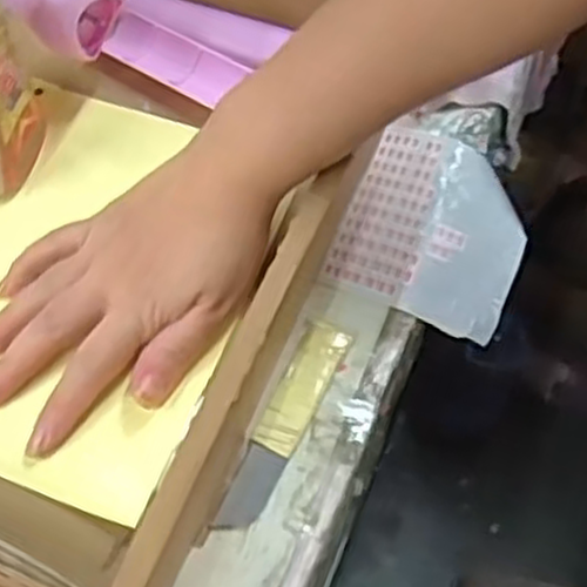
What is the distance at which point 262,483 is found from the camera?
0.395 meters

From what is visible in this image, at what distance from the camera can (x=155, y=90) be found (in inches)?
19.50

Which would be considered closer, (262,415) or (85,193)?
(262,415)

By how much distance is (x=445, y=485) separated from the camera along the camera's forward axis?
1151 millimetres

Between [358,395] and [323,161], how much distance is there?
107mm

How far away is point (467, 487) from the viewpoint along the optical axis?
1.151 m

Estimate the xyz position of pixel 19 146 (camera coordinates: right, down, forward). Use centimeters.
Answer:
(-13.8, -7.4, 44.6)

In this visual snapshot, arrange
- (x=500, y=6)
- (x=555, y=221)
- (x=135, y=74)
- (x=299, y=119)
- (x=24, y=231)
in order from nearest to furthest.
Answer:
1. (x=500, y=6)
2. (x=299, y=119)
3. (x=24, y=231)
4. (x=135, y=74)
5. (x=555, y=221)

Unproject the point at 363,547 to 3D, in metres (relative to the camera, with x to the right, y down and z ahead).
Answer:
(0.078, 0.294, 1.101)

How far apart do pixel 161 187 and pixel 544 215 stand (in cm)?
63.2

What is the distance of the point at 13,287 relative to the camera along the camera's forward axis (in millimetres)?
424

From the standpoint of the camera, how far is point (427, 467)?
1.155 meters

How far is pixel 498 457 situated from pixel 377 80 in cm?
86.6

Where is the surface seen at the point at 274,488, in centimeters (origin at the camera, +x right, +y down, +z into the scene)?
(-0.9, 8.3, 39.6)

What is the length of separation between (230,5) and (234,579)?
0.320 metres

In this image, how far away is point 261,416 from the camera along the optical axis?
0.410 metres

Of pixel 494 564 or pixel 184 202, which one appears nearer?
pixel 184 202

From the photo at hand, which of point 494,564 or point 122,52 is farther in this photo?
point 494,564

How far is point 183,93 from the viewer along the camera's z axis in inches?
19.42

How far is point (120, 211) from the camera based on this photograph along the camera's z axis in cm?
42.9

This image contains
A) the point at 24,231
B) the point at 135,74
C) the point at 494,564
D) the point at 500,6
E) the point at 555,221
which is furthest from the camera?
the point at 494,564

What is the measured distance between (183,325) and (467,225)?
158 millimetres

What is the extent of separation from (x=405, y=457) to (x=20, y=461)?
2.681ft
